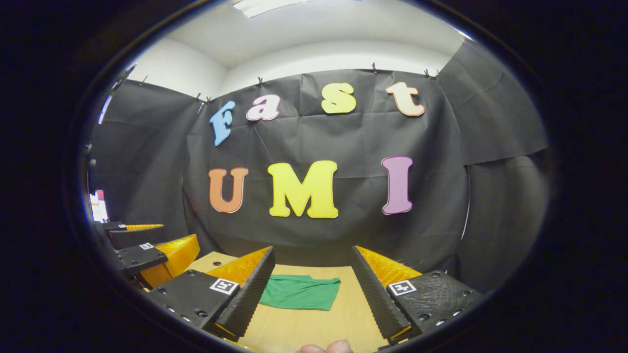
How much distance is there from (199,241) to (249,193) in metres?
0.623

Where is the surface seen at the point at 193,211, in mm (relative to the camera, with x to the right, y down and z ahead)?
(-844, 241, 818)

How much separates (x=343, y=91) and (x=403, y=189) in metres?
0.731

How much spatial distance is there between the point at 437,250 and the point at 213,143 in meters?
1.594

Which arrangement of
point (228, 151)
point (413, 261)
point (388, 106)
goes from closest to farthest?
1. point (413, 261)
2. point (388, 106)
3. point (228, 151)

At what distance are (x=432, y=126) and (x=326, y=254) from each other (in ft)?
3.235

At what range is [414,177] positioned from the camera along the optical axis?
66.3 centimetres

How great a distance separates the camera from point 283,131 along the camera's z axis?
82.9 centimetres

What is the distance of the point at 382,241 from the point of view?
702 mm

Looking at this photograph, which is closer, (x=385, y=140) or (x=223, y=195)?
(x=385, y=140)

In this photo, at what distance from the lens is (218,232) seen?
789mm

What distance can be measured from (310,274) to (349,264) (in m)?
0.222

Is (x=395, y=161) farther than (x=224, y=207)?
No

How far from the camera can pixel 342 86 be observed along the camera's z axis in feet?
2.683

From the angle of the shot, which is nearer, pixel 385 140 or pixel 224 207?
pixel 385 140

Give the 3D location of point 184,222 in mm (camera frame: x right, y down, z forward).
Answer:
(-938, 339, 792)

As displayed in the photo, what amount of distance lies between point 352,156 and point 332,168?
0.122 meters

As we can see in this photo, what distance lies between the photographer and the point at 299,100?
33.25 inches

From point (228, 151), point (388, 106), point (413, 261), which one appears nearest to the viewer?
point (413, 261)

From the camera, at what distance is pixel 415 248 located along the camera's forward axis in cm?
64.3

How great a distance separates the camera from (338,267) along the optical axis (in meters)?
0.736

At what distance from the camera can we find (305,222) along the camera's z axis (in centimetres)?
74.3

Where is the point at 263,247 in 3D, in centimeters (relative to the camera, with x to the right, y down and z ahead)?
(-28.1, 41.4, 75.1)
